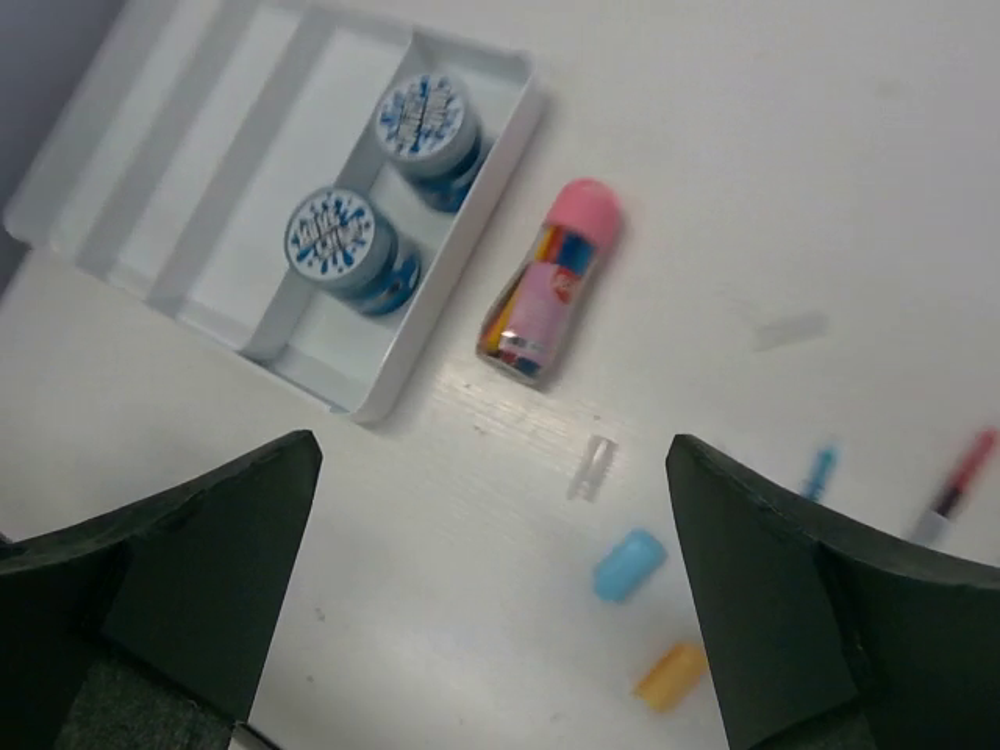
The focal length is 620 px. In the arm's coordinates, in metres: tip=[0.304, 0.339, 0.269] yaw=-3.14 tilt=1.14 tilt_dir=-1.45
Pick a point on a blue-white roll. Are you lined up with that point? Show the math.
Blue-white roll: at (428, 132)
Spot straight below the gripper: (605, 498)
Gap right in the picture ≈ -0.090 m
Gap up in the picture ≈ 0.215 m
Picture right, in the arm's axes = (cos(yaw), sin(yaw)) = (cos(-3.14), sin(-3.14)) = (-1.000, -0.002)
Picture up, in the arm's axes = (-sin(yaw), cos(yaw)) = (0.002, -1.000)
Move = gap right · picture right + gap up · picture up = -0.090 · (-1.000, -0.002) + 0.215 · (0.002, -1.000) = (0.090, -0.215) m
Goal = tip + move = (0.304, 0.339) + (0.090, -0.215) = (0.394, 0.124) m
Distance to move = √(0.090² + (-0.215)²) = 0.233 m
Lined up (within 0.02 m)? 0.233 ≥ 0.02, so no
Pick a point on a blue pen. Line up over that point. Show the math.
Blue pen: at (824, 461)
Spot straight below the gripper: (605, 498)
Gap right in the picture ≈ 0.127 m
Gap up in the picture ≈ 0.020 m
Picture right, in the arm's axes = (cos(yaw), sin(yaw)) = (cos(-3.14), sin(-3.14)) = (-1.000, -0.002)
Picture up, in the arm's axes = (-sin(yaw), cos(yaw)) = (0.002, -1.000)
Move = gap right · picture right + gap up · picture up = 0.127 · (-1.000, -0.002) + 0.020 · (0.002, -1.000) = (-0.127, -0.020) m
Goal = tip + move = (0.304, 0.339) + (-0.127, -0.020) = (0.177, 0.319) m
Distance to move = √((-0.127)² + (-0.020)²) = 0.129 m
Lined up before the move (within 0.02 m)? 0.129 ≥ 0.02, so no
